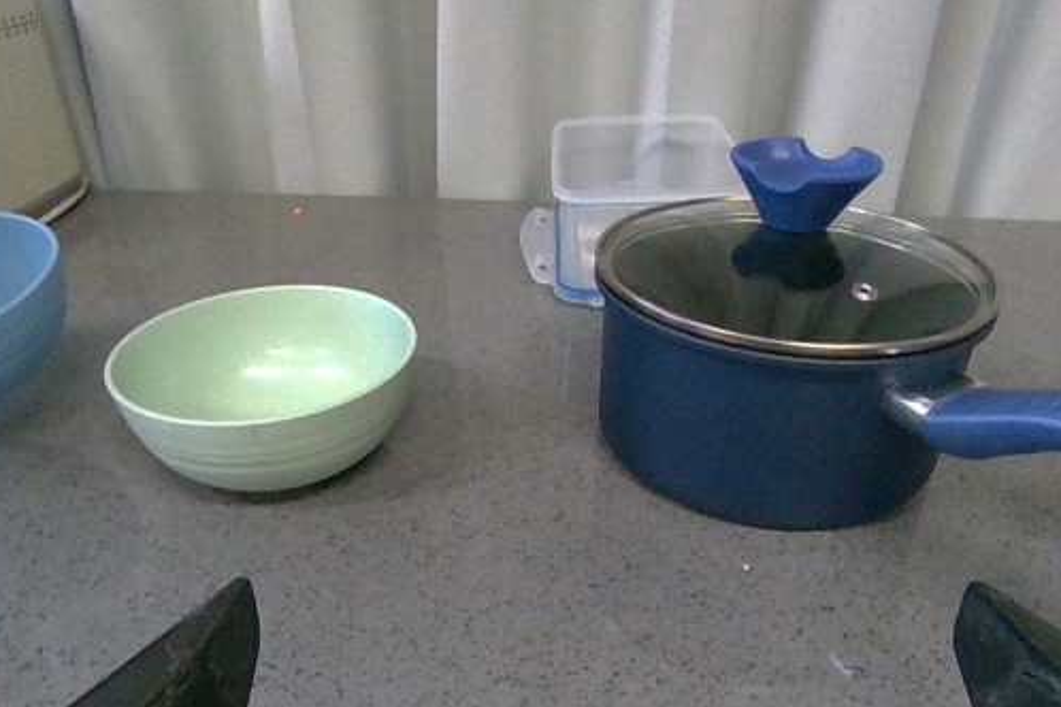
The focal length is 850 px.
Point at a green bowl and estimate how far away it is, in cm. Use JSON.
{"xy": [256, 390], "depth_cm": 43.0}
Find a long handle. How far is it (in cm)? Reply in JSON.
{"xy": [976, 422], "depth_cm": 28.1}
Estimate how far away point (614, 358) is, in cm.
37.0
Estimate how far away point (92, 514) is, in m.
0.365
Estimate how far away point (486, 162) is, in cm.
72.9
